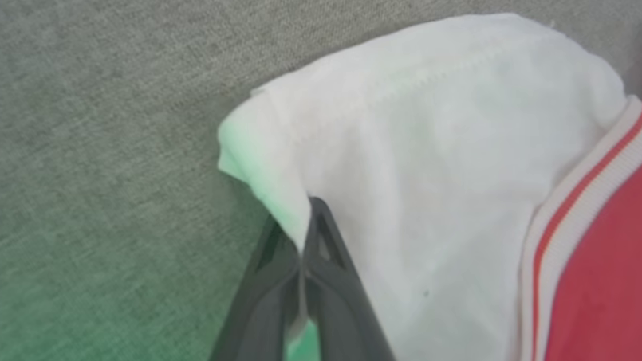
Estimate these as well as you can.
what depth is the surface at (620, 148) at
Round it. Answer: 15 cm.
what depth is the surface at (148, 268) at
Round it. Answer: 10 cm.
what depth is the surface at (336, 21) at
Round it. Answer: 12 cm.
